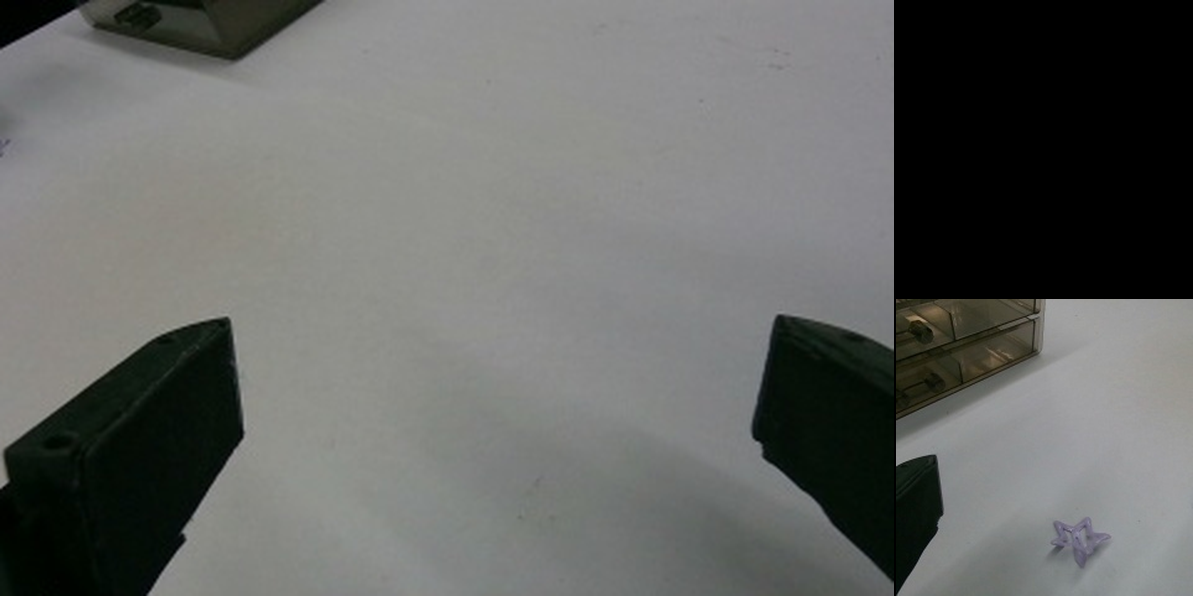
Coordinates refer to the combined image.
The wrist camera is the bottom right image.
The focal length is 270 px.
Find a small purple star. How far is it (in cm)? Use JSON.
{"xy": [1081, 538], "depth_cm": 13.9}
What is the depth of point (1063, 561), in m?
0.13
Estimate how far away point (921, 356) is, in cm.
16.5
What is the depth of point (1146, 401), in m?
0.21
